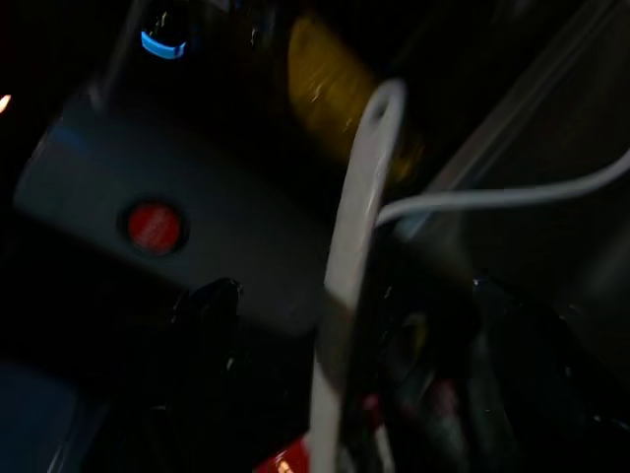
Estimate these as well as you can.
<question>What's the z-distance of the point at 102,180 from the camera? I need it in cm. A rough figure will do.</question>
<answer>approximately 25 cm</answer>
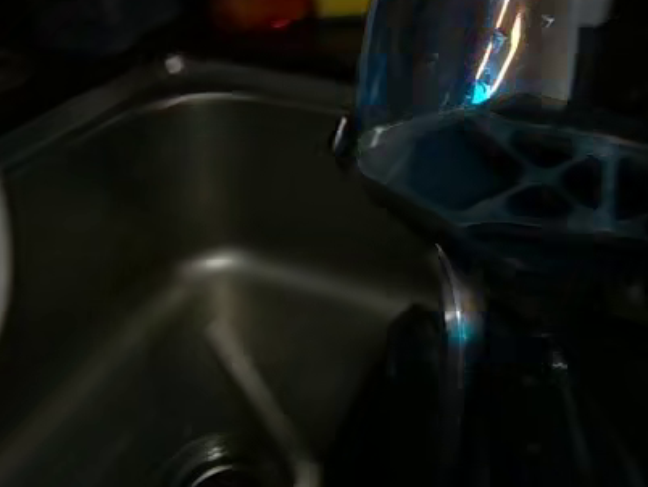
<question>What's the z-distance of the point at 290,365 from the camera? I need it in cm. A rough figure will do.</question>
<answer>approximately 56 cm</answer>
